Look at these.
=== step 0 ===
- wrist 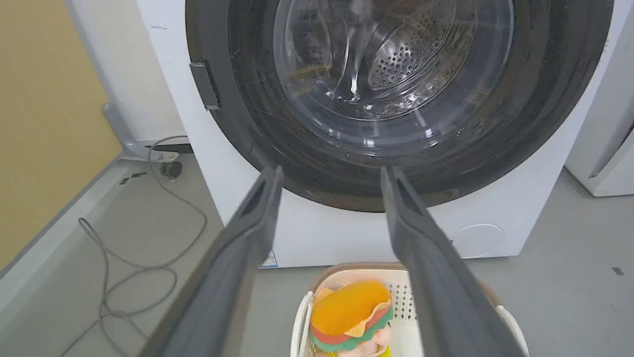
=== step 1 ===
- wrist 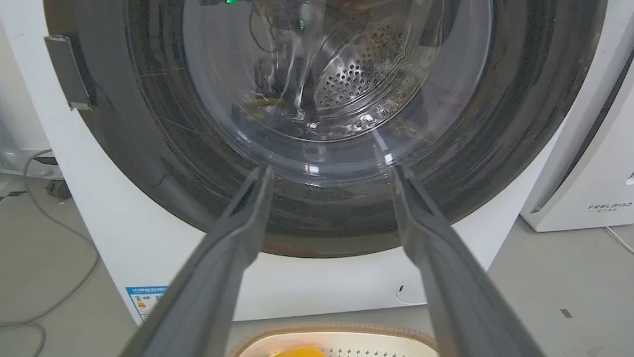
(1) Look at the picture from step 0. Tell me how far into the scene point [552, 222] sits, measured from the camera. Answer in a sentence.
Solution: Relative to the camera, point [552, 222] sits at a depth of 72.0 centimeters.
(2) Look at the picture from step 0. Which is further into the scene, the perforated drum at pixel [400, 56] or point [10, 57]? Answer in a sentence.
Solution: Between the perforated drum at pixel [400, 56] and point [10, 57], the more distant from the lens is point [10, 57].
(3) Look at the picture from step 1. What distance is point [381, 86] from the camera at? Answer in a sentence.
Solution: Measured from the camera, point [381, 86] is 35.9 centimeters away.
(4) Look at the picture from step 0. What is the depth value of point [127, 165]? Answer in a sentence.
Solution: From where the picture was taken, point [127, 165] is about 112.6 centimeters away.
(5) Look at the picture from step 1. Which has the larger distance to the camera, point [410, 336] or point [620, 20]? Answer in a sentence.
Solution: Ranking point [410, 336] and point [620, 20] by depth, the farther comes out as point [620, 20].
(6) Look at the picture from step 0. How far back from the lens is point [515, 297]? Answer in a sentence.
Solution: The distance between the lens and point [515, 297] is 59.3 centimeters.
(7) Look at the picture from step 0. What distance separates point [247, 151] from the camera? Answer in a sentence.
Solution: The picture puts point [247, 151] at a depth of 44.2 centimeters.
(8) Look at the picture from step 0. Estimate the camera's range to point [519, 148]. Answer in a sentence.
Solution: The camera is separated from point [519, 148] by 40.3 centimeters.
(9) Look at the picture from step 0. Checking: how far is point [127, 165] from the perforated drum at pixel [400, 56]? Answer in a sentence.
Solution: In the real scene, point [127, 165] and the perforated drum at pixel [400, 56] are separated by 108.9 centimeters, point to point.
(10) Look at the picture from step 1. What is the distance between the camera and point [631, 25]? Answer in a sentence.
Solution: Point [631, 25] sits 47.4 centimeters from the camera.
